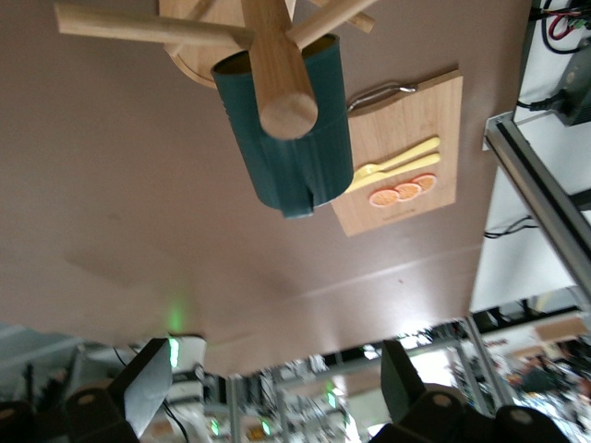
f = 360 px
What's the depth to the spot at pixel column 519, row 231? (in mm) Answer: Its depth is about 965 mm.
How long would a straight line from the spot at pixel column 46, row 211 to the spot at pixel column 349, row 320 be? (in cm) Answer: I get 104.7 cm.
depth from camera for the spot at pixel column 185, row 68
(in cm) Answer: It's roughly 41.3 cm from the lens.
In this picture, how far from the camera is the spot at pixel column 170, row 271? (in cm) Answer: About 81.8 cm from the camera.
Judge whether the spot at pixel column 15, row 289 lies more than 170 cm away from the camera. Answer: No.
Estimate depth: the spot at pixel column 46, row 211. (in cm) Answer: It's roughly 58.6 cm from the lens.
